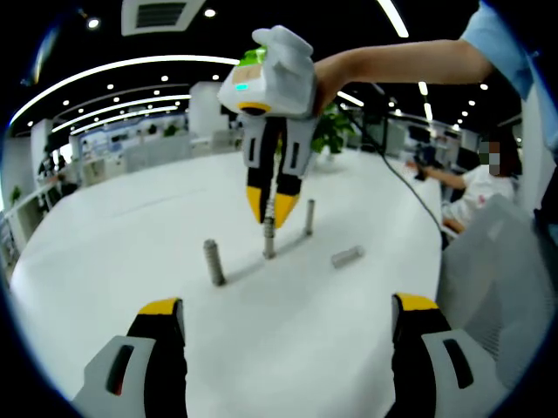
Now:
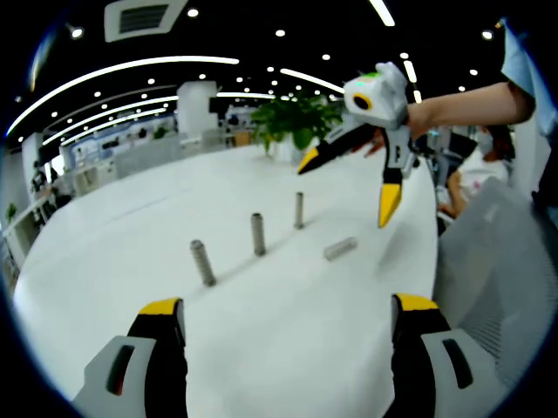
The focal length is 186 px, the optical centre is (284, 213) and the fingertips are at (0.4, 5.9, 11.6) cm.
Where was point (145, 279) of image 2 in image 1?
[151, 275]
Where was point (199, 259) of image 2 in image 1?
[210, 259]
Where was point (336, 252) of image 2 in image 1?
[344, 259]
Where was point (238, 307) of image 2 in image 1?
[247, 308]
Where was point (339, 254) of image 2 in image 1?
[346, 261]
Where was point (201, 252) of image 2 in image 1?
[214, 252]
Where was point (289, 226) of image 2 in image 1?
[298, 231]
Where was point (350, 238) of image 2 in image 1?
[358, 246]
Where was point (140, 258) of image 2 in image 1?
[148, 254]
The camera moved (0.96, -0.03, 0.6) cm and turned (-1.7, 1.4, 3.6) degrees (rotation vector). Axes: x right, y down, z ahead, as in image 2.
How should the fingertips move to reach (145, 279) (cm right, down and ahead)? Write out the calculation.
In image 1: (151, 275)
Lens distortion: too large to triangulate
Estimated depth ≈ 18.2 cm
Right of the camera ≈ -18.4 cm
Down from the camera ≈ 8.7 cm
From the fingertips = (right, down, depth) − fingertips = (-18.4, 8.7, 18.2) − (0.4, 5.9, 11.6) = (-18.8, 2.8, 6.6) cm
Between the fingers? no
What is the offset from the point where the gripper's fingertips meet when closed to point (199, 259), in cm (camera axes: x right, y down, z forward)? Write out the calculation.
In image 1: (210, 259)
Lens distortion: too large to triangulate
Estimated depth ≈ 16.9 cm
Right of the camera ≈ -8.6 cm
Down from the camera ≈ 4.7 cm
From the fingertips = (right, down, depth) − fingertips = (-8.6, 4.7, 16.9) − (0.4, 5.9, 11.6) = (-9.0, -1.2, 5.3) cm
Between the fingers? no
